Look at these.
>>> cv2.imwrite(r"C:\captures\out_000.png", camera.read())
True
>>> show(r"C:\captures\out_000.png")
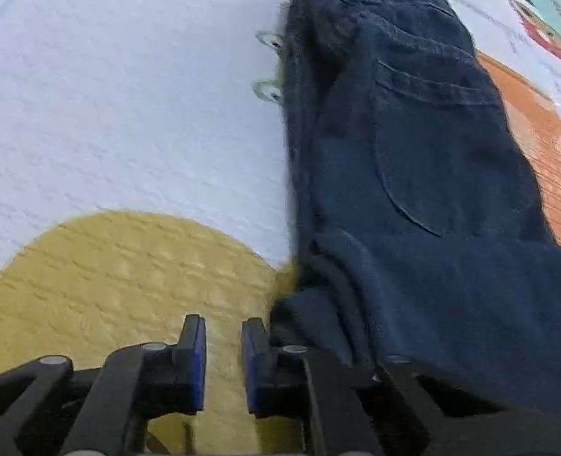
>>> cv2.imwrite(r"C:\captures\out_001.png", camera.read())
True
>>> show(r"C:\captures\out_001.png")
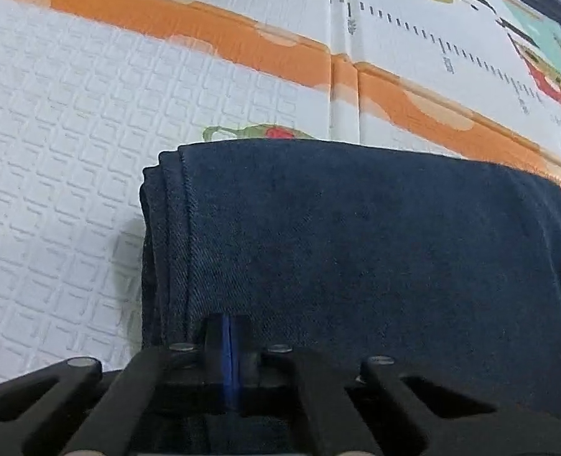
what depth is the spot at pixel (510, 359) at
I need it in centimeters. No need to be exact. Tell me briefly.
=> Around 19 centimetres.
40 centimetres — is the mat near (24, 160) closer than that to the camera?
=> yes
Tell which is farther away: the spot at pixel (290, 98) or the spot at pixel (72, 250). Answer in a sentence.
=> The spot at pixel (290, 98) sits farther back.
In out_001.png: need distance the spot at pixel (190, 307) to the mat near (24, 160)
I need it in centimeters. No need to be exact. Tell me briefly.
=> Around 14 centimetres.
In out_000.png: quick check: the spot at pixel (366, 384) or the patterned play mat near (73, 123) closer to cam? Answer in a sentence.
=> The spot at pixel (366, 384) is nearer the lens.
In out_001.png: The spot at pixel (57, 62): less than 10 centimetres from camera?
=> no
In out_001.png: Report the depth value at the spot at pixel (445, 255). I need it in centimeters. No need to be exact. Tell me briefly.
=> Close to 20 centimetres.
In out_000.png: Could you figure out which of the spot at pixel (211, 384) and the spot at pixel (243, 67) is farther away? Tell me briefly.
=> The spot at pixel (243, 67), I'd say.
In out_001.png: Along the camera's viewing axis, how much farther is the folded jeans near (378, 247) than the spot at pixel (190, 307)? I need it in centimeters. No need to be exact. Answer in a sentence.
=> Depth difference is 4 centimetres.
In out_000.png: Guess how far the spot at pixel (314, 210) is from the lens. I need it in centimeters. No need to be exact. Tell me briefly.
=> 26 centimetres or so.
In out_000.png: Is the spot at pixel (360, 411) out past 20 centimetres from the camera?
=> no
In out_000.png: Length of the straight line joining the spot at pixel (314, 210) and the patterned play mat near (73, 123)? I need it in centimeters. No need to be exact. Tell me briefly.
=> Roughly 15 centimetres.
